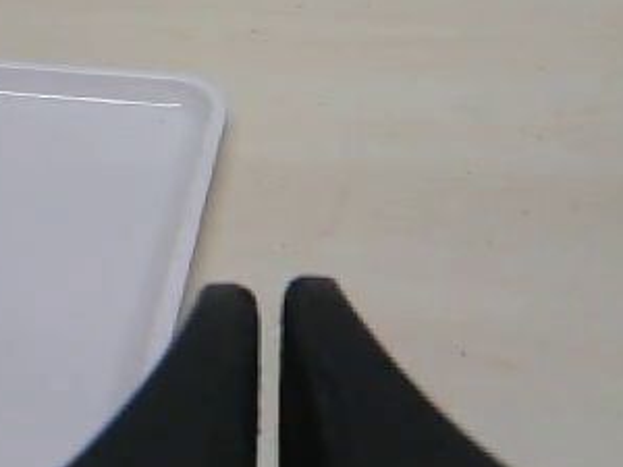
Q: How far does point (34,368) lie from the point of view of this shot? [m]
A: 0.369m.
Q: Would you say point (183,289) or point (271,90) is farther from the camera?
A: Point (271,90).
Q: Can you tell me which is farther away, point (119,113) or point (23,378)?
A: Point (119,113).
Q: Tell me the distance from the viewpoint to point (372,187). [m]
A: 0.455m.
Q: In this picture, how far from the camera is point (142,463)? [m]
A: 0.078m.
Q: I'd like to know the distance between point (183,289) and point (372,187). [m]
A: 0.104m.
